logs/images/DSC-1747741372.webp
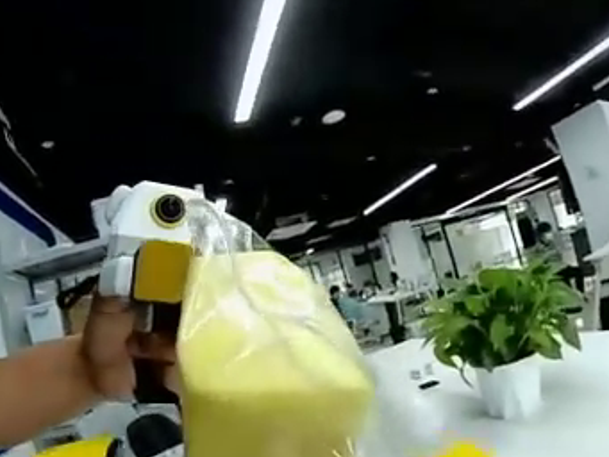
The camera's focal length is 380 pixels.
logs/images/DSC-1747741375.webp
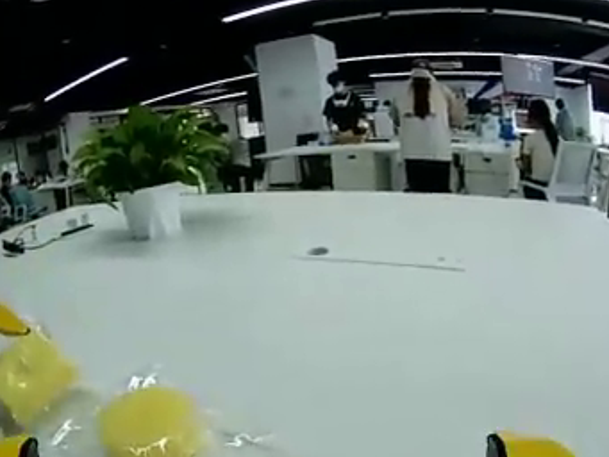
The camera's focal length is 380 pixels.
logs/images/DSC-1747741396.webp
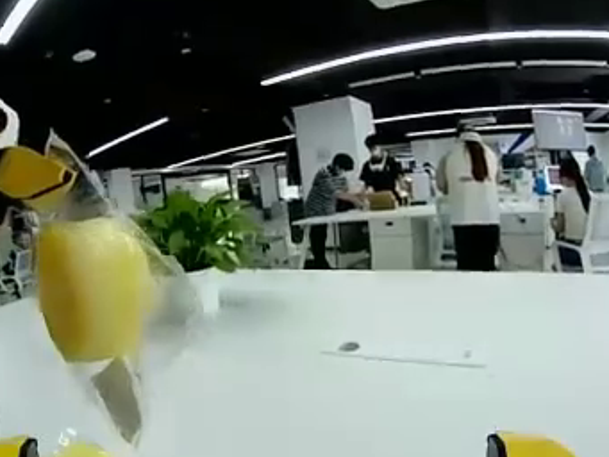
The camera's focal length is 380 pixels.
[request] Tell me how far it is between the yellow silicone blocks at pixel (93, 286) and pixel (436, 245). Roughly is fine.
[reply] Straight line: 350cm.
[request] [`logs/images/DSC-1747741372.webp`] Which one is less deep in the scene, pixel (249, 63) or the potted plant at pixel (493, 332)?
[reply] The potted plant at pixel (493, 332) sits closer.
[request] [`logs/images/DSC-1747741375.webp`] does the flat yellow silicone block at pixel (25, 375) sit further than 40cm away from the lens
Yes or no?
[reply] no
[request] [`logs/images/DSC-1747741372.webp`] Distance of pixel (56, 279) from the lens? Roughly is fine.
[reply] Pixel (56, 279) sits about 267cm away.
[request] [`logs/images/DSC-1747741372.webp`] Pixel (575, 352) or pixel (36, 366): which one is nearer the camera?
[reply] Should be pixel (36, 366).
